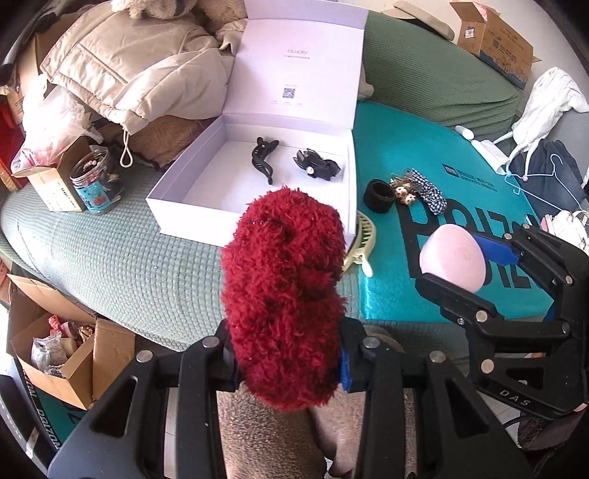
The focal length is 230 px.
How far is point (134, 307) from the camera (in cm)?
24.0
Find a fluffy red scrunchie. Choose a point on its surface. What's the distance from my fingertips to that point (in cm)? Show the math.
Where the fingertips would meet: at (290, 296), depth ≈ 13.1 cm
Fluffy red scrunchie: at (283, 260), depth ≈ 9.4 cm
Forward = object depth - fingertip depth = 9.4 - 13.1 = -3.7 cm
Right of the fingertips ≈ -0.3 cm
Down from the fingertips ≈ -2.5 cm
Straight-line distance = √(forward² + right² + down²) = √((-3.7)² + (-0.3)² + (-2.5)²) = 4.5 cm
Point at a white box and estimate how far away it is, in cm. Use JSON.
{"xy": [303, 47], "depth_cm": 29.9}
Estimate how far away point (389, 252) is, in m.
0.26
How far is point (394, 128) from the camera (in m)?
0.48
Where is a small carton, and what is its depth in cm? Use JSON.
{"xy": [111, 346], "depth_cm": 34.2}
